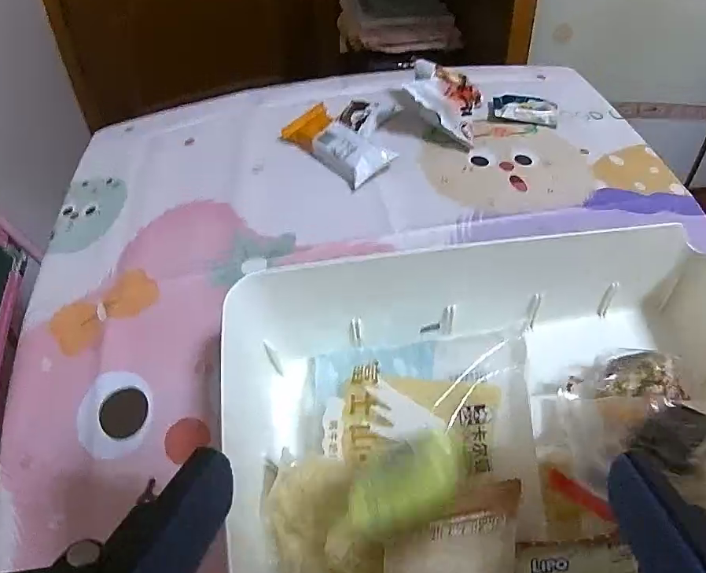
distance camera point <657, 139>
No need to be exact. 119 cm
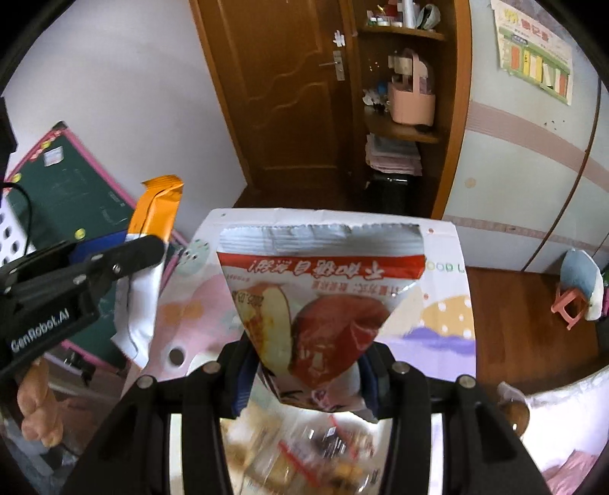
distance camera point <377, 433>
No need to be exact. 26 cm
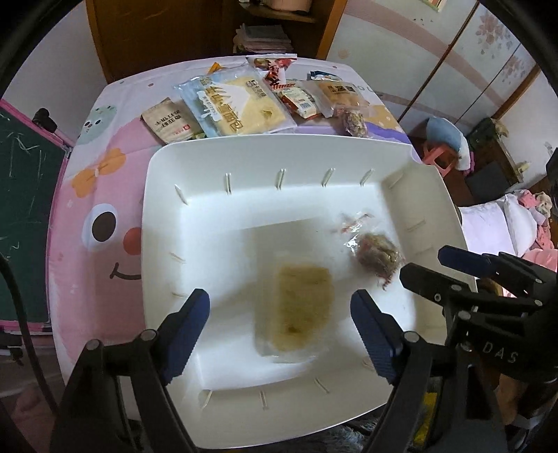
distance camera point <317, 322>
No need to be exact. 21 cm
